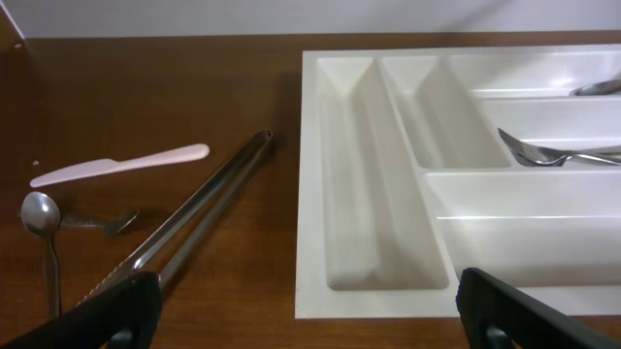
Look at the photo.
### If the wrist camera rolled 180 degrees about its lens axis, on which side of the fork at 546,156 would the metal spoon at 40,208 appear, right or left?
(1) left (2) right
2

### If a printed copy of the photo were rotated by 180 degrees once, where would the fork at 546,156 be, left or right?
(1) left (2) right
1

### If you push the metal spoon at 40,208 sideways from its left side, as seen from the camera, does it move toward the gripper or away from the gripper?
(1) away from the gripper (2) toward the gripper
2

